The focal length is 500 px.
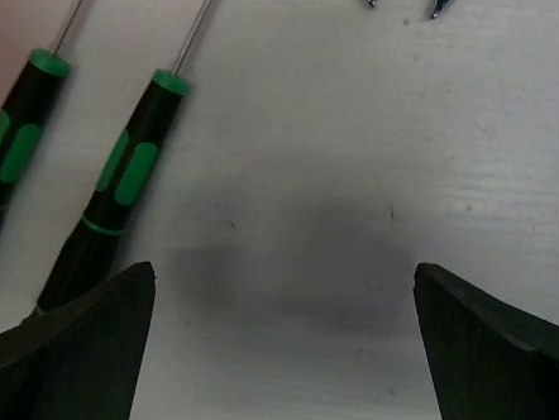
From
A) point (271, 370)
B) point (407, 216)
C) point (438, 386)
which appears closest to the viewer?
point (438, 386)

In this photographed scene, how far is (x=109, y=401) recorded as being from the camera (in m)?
0.115

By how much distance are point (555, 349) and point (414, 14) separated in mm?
93

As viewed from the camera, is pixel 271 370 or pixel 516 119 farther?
pixel 271 370

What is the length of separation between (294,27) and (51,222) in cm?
9.8

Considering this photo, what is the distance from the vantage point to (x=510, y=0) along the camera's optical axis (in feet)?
0.431

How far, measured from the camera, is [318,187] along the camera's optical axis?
152mm

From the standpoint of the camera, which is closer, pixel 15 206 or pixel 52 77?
pixel 52 77

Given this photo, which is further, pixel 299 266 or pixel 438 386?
pixel 299 266

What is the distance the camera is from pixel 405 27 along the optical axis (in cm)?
13.5

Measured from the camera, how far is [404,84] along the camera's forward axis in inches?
5.52

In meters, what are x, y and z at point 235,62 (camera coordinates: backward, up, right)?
(-0.142, 0.042, -0.012)

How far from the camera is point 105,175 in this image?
0.145 meters

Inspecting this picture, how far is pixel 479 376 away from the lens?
3.97 inches

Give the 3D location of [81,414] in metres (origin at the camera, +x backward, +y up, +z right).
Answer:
(-0.100, -0.041, -0.040)

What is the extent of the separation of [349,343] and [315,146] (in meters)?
0.069

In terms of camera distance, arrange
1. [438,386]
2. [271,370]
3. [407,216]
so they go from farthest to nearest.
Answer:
[271,370] > [407,216] > [438,386]

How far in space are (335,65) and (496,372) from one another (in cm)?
8.9

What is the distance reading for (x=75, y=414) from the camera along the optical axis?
0.098 metres

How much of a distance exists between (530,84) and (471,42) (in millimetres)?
21

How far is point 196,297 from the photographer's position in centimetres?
16.7

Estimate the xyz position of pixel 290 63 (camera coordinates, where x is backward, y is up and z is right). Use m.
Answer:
(-0.141, 0.042, 0.003)

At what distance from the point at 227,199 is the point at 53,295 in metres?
0.061
